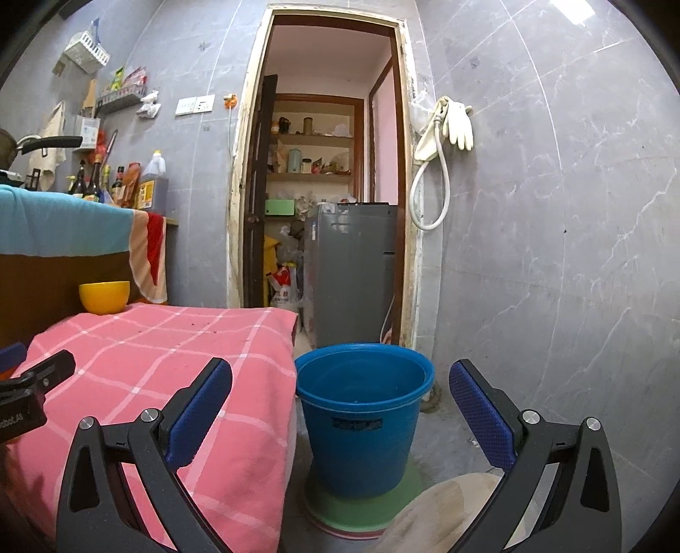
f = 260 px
From the camera's viewpoint, the closer of the green round mat at pixel (366, 506) and the grey appliance at pixel (355, 272) is the green round mat.
Between the spot at pixel (374, 198) and the spot at pixel (181, 284), the lens is nearest to the spot at pixel (181, 284).
The distance between the lens and the spot at pixel (267, 496) is fifteen centimetres.
Between the spot at pixel (525, 396) and the spot at pixel (264, 443), the one closer to the camera is the spot at pixel (264, 443).
The segment joining the grey appliance at pixel (355, 272) and the spot at pixel (181, 284) has a length of eighty-six centimetres.
The spot at pixel (502, 337) appears at a camera distance of sixty-six centimetres.
Along the camera's viewing axis, the spot at pixel (373, 131) is one hundred ninety-four centimetres out.
